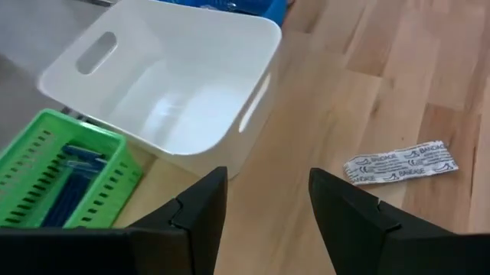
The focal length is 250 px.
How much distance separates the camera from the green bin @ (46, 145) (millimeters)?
243 mm.

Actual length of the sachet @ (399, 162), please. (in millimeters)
87 mm.

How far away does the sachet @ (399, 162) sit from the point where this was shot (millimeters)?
211 mm.

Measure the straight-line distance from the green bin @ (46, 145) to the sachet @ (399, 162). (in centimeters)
33.1 cm.

